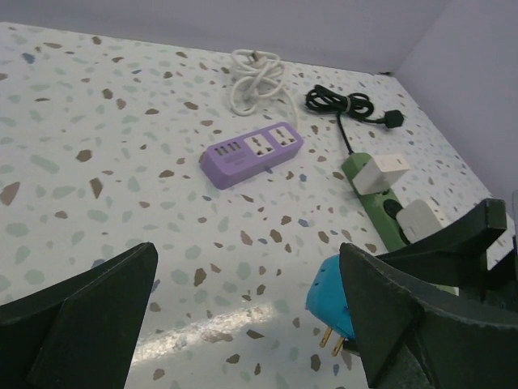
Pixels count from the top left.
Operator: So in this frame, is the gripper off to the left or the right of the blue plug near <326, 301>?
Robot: Left
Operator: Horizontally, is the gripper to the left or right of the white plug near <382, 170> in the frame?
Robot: Left
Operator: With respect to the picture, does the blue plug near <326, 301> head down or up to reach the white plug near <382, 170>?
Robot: Up
